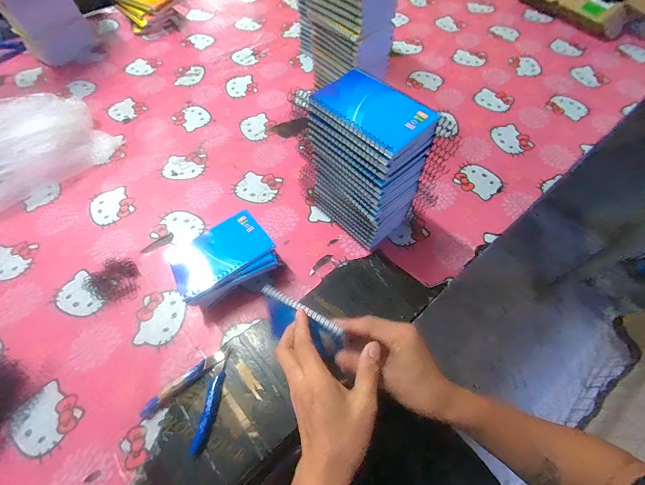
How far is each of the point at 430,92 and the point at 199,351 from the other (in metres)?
0.73

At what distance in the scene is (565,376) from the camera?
126.8cm

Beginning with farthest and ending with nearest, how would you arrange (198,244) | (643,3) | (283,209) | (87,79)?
(643,3)
(87,79)
(283,209)
(198,244)

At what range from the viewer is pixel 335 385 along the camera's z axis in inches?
12.02

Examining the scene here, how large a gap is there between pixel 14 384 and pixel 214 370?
0.27 metres

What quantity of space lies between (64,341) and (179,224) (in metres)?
0.23

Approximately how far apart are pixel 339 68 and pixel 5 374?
2.360 feet

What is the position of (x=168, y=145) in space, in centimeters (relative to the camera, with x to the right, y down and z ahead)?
(-32.2, -20.2, 66.2)

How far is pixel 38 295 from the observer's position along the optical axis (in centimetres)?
49.9

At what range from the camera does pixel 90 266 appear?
0.52 metres

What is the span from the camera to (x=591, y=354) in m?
1.30

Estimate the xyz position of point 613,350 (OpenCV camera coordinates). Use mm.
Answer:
(1198, 445, 1306)

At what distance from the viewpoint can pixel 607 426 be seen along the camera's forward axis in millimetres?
1032

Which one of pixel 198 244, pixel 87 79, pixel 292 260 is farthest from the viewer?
pixel 87 79

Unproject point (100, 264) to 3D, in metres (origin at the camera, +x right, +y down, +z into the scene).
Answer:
(-0.361, 0.035, 0.517)

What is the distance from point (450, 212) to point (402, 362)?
1.077 feet

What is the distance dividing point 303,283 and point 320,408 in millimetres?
221

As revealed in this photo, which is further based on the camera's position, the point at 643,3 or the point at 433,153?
the point at 643,3

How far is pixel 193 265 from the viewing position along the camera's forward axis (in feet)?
1.49

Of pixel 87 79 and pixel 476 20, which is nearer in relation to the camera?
pixel 87 79

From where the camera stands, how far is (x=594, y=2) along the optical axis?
82.0 centimetres

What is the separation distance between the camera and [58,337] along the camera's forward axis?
0.46 m

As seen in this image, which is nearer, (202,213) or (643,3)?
(202,213)
